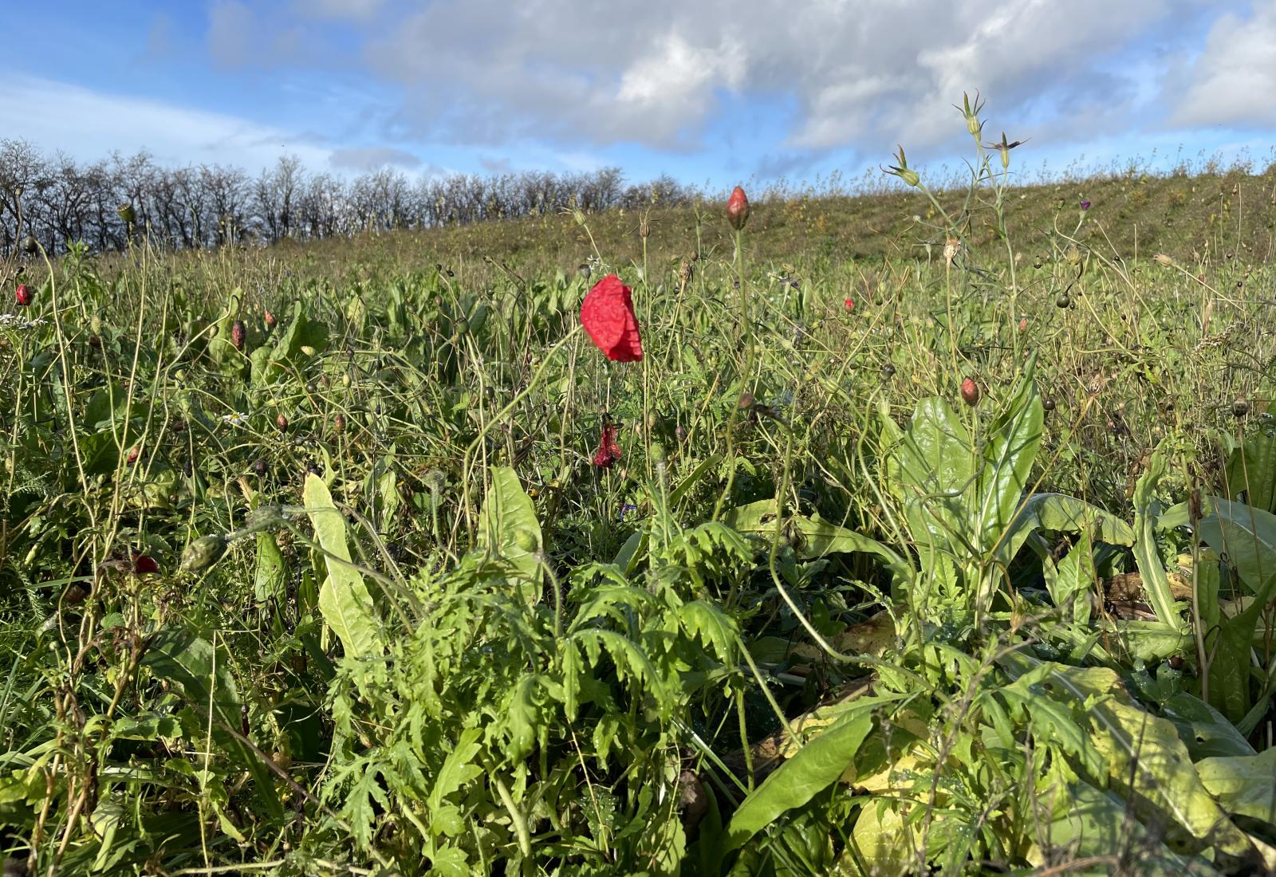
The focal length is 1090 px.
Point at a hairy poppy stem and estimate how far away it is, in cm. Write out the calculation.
Location: (744, 374)
Edge pixels: (716, 519), (742, 223)
Size in pixels = sqrt((742 - 716)**2 + (519 - 223)**2) = 297 px
Actual size ~ 15.5 cm
Distance from the camera = focal length * actual size / size in pixels = 1090 * 15.5 / 297 = 56.9 cm
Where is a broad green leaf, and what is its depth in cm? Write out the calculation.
Location: (1142, 755)
Edge pixels: (1020, 655), (1239, 855)
Size in pixels = sqrt((1239 - 1020)**2 + (855 - 655)**2) = 297 px
Actual size ~ 15.4 cm
Distance from the camera = focal length * actual size / size in pixels = 1090 * 15.4 / 297 = 56.5 cm
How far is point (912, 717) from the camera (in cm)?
59.8
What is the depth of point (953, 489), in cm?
80.6
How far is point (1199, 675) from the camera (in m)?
0.693
